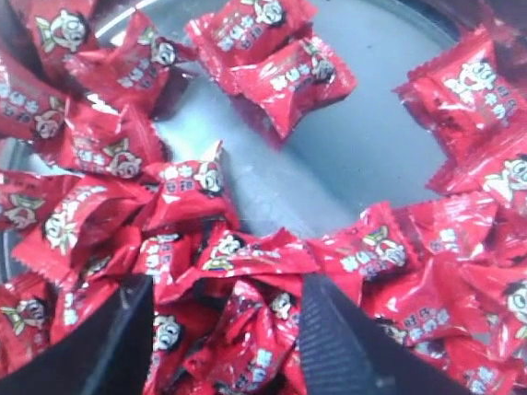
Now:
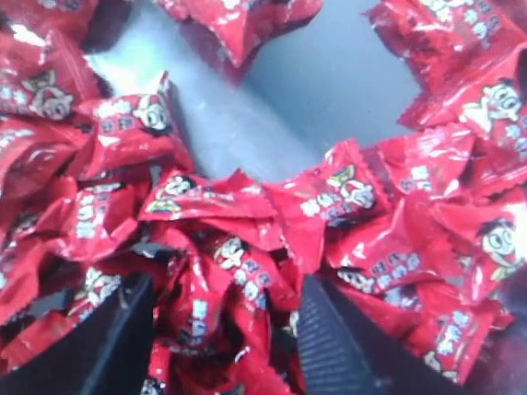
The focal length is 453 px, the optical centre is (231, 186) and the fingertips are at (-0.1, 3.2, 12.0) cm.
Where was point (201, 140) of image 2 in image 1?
[248, 200]
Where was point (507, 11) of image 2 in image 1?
[524, 93]
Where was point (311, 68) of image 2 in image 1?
[347, 138]
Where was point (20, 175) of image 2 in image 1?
[92, 225]
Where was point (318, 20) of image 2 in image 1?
[353, 97]
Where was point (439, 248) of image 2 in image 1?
[466, 305]
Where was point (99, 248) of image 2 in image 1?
[165, 292]
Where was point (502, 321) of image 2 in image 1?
[526, 379]
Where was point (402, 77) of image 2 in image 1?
[429, 147]
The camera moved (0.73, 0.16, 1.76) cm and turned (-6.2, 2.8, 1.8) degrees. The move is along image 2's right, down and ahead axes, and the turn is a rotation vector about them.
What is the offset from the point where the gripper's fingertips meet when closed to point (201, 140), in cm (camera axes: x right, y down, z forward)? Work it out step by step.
In image 1: (248, 200)
Lens distortion: small
Corrected for the turn = (248, 200) rotated by (6.2, -2.8, -1.8) degrees = (226, 151)
Disparity in x = 226 - 201 = 25 px
Pixels from centre = 226 - 231 = -5 px
Depth = (focal length * move right - pixels from centre * move ahead) / disparity = (453 * 0.73 - (-5) * 1.76) / 25 = (330.69 - (-8.8)) / 25 = 339.49 / 25 = 13.6 cm
Right of the camera = (x - centre x) * depth / focal length = (201 - 231) * 13.6 / 453 = -0.9 cm
Down from the camera = (y - centre y) * depth / focal length = (140 - 186) * 13.6 / 453 = -1.4 cm
From the fingertips = (right, down, depth) - fingertips = (-0.9, -1.4, 13.6) - (-0.1, 3.2, 12.0) = (-0.8, -4.6, 1.6) cm
If I closed now, would that point be between the fingertips? no
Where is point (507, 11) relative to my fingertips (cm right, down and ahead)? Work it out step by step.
In image 1: (524, 93)
Lens distortion: small
Corrected for the turn = (524, 93) rotated by (6.2, -2.8, -1.8) degrees = (498, 35)
Disparity in y = 35 - 11 = 24 px
Pixels from centre = 35 - 186 = -151 px
Depth = (focal length * move down - pixels from centre * move ahead) / disparity = (453 * 0.16 - (-151) * 1.76) / 24 = (72.48 - (-265.76)) / 24 = 338.24 / 24 = 14.1 cm
Right of the camera = (x - centre x) * depth / focal length = (507 - 231) * 14.1 / 453 = 8.6 cm
Down from the camera = (y - centre y) * depth / focal length = (11 - 186) * 14.1 / 453 = -5.4 cm
From the fingertips = (right, down, depth) - fingertips = (8.6, -5.4, 14.1) - (-0.1, 3.2, 12.0) = (8.7, -8.6, 2.1) cm
If I closed now, would that point be between the fingertips? no
